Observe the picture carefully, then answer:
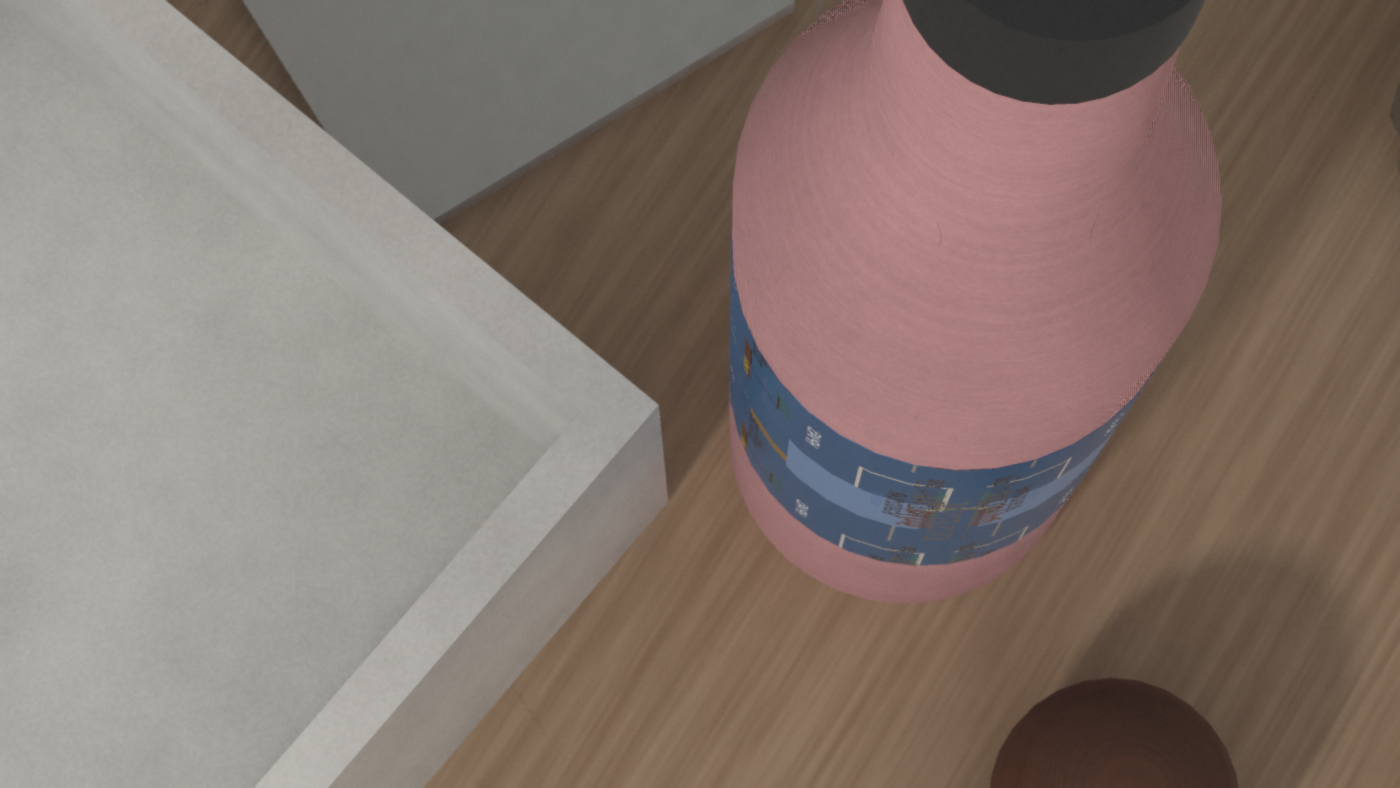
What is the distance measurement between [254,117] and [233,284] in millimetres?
74

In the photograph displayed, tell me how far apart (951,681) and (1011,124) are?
0.684 feet

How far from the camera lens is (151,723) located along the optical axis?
0.451m

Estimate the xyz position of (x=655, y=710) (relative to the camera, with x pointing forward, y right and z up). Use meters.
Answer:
(0.454, -0.008, -0.053)

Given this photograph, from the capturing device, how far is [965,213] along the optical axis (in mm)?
287

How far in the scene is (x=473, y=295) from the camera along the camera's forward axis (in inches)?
15.47

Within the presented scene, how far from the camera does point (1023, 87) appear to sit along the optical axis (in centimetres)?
24.9

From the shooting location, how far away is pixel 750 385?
0.376 m

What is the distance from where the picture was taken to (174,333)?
46.6 centimetres

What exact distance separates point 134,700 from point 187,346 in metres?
0.062

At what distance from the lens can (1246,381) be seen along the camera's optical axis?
46.6 cm

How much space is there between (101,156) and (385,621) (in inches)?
3.85

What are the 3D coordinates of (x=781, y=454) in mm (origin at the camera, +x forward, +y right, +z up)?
(387, 12, -9)

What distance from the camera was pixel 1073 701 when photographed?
0.423 meters

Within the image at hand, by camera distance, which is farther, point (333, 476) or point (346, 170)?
point (333, 476)

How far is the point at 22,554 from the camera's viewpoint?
1.502ft

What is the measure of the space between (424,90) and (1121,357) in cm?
19.1

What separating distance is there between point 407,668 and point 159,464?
3.90 inches

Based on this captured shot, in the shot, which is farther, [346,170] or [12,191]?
[12,191]

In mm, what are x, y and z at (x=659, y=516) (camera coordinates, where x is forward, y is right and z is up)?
(462, -7, -21)
